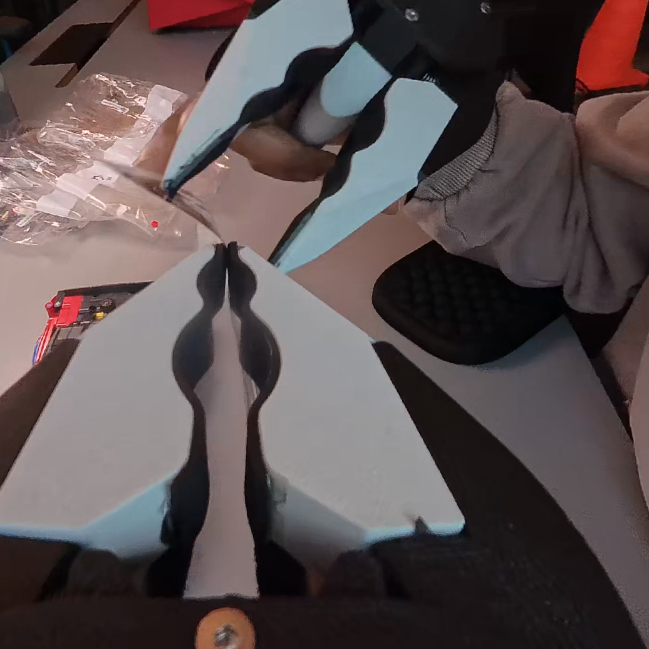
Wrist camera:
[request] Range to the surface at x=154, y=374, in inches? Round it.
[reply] about 3in
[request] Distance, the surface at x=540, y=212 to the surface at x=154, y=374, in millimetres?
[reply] about 326mm
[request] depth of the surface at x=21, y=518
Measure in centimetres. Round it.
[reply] about 6cm
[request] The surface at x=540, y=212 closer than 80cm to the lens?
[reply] yes
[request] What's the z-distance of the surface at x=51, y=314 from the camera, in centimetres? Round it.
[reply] about 39cm
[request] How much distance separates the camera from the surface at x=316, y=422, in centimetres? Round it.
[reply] about 8cm
